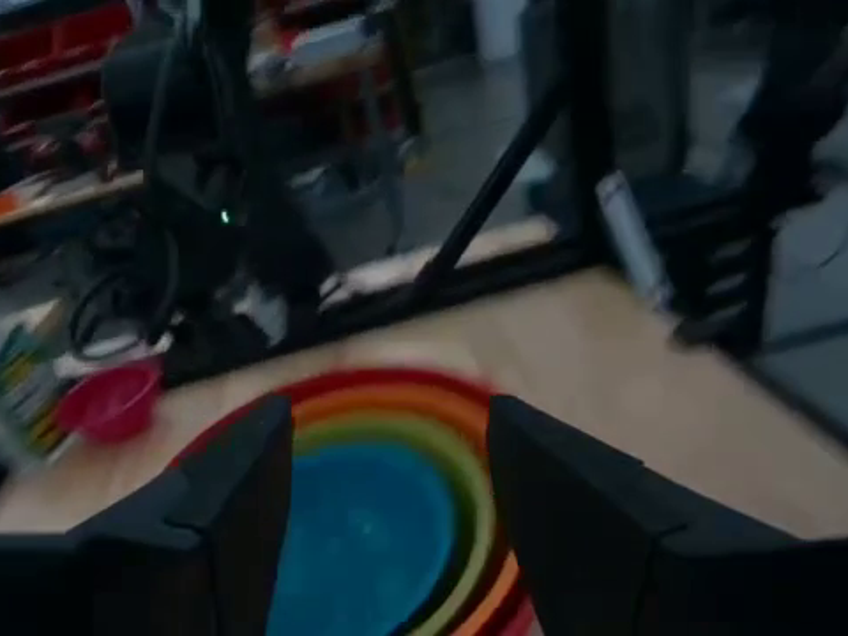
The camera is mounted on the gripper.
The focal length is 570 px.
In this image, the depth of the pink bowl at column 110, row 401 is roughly 65.9 cm.
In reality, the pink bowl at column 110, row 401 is 11.1 cm wide.
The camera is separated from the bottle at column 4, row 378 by 58.7 cm.
